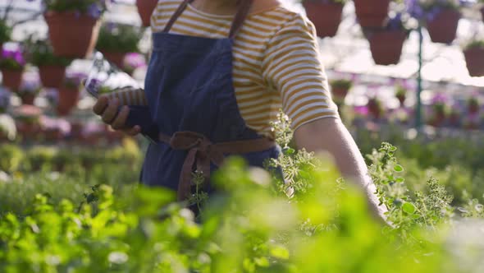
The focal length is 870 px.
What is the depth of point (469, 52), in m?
4.755
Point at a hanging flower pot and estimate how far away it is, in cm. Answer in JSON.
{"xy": [72, 33], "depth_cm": 373.5}
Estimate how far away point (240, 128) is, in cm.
221.3
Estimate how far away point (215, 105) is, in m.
2.189
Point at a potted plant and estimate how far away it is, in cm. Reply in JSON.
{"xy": [388, 41], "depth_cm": 413.1}
